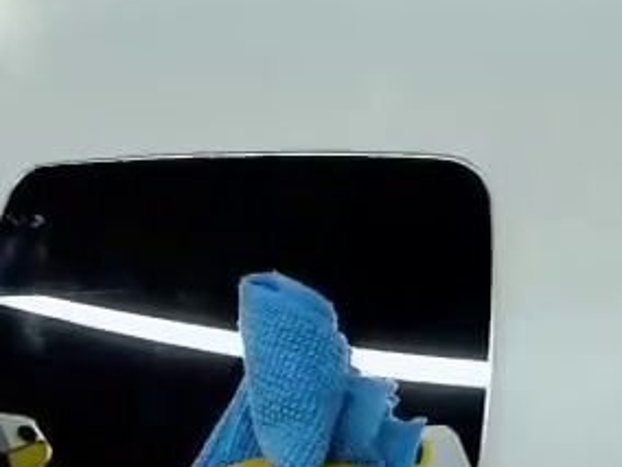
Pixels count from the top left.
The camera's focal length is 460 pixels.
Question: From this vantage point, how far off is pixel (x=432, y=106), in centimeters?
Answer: 18.3 cm.

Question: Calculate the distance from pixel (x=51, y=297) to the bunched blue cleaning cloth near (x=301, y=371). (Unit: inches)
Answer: 5.0 in.

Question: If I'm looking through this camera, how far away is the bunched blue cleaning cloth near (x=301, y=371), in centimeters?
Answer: 10.6 cm.

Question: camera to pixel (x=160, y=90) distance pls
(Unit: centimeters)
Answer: 22.3 cm.

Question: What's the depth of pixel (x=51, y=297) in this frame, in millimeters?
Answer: 172 mm.

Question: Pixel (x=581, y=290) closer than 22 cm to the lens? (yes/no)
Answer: Yes.

